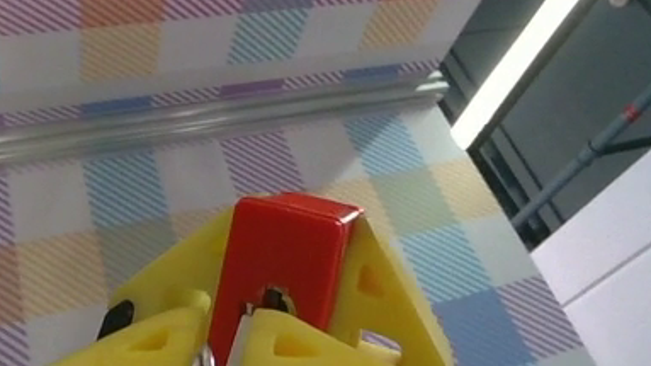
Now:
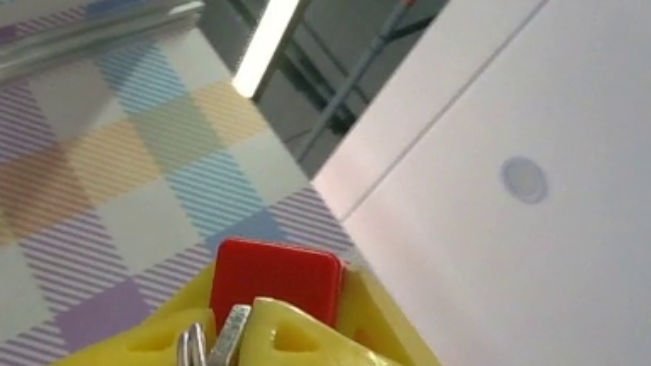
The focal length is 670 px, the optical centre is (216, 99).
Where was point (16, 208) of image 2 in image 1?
hidden
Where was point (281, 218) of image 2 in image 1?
[508, 301]
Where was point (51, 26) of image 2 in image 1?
[312, 85]
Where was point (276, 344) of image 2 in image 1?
on the gripper
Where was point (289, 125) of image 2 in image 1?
hidden
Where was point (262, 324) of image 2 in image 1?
on the gripper
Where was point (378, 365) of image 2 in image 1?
on the gripper
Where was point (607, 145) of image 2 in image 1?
out of view
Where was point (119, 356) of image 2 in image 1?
on the gripper
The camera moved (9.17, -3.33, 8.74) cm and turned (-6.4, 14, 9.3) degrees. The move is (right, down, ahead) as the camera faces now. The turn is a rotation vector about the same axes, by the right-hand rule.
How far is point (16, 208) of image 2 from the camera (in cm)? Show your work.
In image 1: hidden, so can't triangulate
Estimated depth ~ 70.9 cm
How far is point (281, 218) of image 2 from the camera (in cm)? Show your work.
In image 1: (508, 301)
Lens distortion: small
Without the rotation = (508, 301) rotated by (6.4, -14, -9.3) degrees = (345, 178)
Parallax in x = 345 - 281 = 64 px
Pixels from centre = 345 - 216 = 129 px
Depth = (focal length * move right - pixels from centre * move ahead) / parallax = (670 * 9.17 - 129 * 8.74) / 64 = (6143.9 - 1127.46) / 64 = 5016.44 / 64 = 78.4 cm
